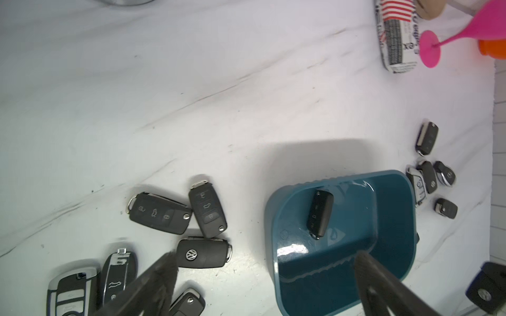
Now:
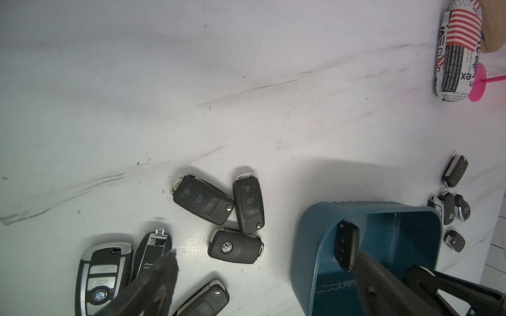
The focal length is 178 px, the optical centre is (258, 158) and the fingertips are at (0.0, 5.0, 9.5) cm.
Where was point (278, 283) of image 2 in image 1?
[258, 282]
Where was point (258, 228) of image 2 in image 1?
[222, 231]
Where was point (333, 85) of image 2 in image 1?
[275, 82]
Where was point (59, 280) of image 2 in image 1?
[32, 313]
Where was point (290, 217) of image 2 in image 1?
[256, 215]
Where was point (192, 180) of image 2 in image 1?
[145, 197]
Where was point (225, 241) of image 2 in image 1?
[189, 249]
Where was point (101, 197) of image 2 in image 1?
[61, 228]
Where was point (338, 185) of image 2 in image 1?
[300, 175]
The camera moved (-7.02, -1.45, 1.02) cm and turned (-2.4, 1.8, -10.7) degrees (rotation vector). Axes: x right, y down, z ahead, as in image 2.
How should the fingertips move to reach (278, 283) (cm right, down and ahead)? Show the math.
Same point in image 1: (258, 282)
Lens distortion: small
Corrected for the turn = (258, 282) rotated by (2.4, -1.8, 10.7) degrees = (231, 269)
Disparity in x = 231 - 278 = -47 px
Pixels from centre = 231 - 258 = -27 px
Depth = (focal length * move right - pixels from centre * move ahead) / disparity = (178 * (-7.02) - (-27) * 1.02) / (-47) = (-1249.56 - (-27.54)) / (-47) = -1222.02 / (-47) = 26.0 cm
Right of the camera: about 2.8 cm
Down from the camera: about 17.2 cm
Offset = (right, down, depth) - fingertips = (2.8, 17.2, 26.0) - (0.0, 5.0, 9.5) = (2.8, 12.2, 16.5) cm
Between the fingers? no
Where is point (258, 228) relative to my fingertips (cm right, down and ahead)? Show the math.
Same point in image 1: (222, 231)
Lens distortion: small
Corrected for the turn = (222, 231) rotated by (2.4, -1.8, 10.7) degrees = (205, 215)
Disparity in x = 205 - 258 = -53 px
Pixels from centre = 205 - 258 = -53 px
Depth = (focal length * move right - pixels from centre * move ahead) / disparity = (178 * (-7.02) - (-53) * 1.02) / (-53) = (-1249.56 - (-54.06)) / (-53) = -1195.5 / (-53) = 22.6 cm
Right of the camera: about 0.0 cm
Down from the camera: about 8.4 cm
Offset = (right, down, depth) - fingertips = (0.0, 8.4, 22.6) - (0.0, 5.0, 9.5) = (0.0, 3.4, 13.1) cm
Between the fingers? no
